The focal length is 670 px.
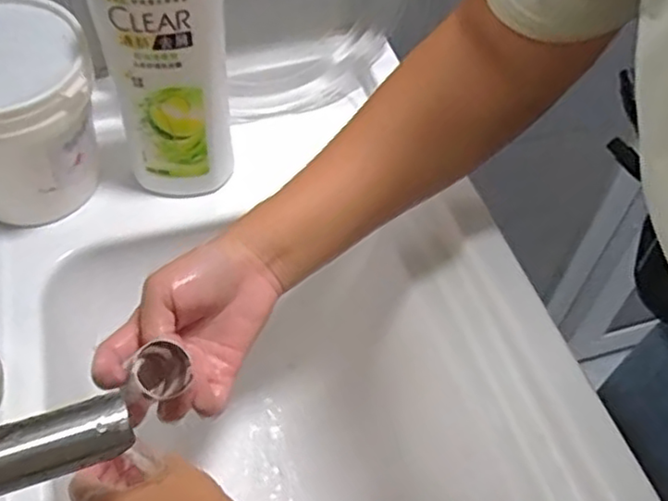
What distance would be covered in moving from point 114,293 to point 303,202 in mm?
189

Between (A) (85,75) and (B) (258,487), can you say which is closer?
(A) (85,75)

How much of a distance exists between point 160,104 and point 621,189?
29.22 inches

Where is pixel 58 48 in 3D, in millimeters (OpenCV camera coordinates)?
(-195, -141, 469)

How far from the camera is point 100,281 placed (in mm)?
507

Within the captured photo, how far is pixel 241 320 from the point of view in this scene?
1.350 ft

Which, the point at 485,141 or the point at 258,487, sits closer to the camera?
the point at 485,141

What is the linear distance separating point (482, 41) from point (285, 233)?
15.8 cm

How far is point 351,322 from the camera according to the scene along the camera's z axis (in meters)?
0.589

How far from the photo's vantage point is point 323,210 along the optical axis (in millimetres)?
425

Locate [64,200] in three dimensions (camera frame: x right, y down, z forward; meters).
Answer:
(-0.212, -0.038, 0.510)

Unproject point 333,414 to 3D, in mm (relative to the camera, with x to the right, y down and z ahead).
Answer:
(-2, 141, 564)

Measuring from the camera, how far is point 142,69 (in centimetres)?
44.8

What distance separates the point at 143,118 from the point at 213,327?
0.565ft

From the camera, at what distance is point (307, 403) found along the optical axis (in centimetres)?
56.8

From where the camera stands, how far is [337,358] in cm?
58.1

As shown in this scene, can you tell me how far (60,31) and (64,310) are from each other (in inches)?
7.97

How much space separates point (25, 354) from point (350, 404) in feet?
0.873

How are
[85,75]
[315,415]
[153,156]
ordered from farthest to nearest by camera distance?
[315,415]
[153,156]
[85,75]

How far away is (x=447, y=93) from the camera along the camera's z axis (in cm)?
42.0

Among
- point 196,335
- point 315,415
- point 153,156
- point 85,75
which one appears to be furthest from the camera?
point 315,415

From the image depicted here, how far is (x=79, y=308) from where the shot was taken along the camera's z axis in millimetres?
501
